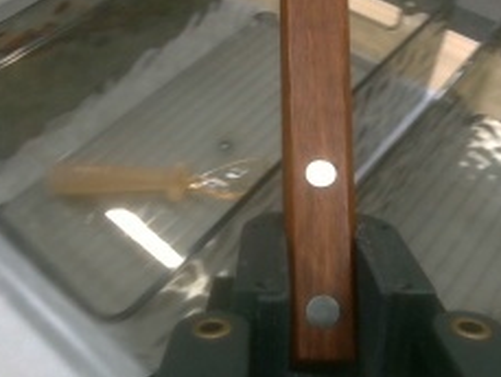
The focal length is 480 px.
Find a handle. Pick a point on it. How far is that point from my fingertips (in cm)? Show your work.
Where the fingertips would meet: pixel (310, 247), depth ~ 11.2 cm
Handle: pixel (75, 180), depth ~ 27.5 cm
Ahead = object depth - fingertip depth = 27.5 - 11.2 = 16.3 cm
Right of the fingertips ~ -12.3 cm
Down from the fingertips ~ -2.9 cm
Distance = sqrt(ahead**2 + right**2 + down**2) = sqrt(16.3**2 + (-12.3)**2 + (-2.9)**2) = 20.6 cm
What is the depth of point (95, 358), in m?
0.233
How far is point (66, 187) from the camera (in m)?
0.277
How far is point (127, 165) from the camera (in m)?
0.297
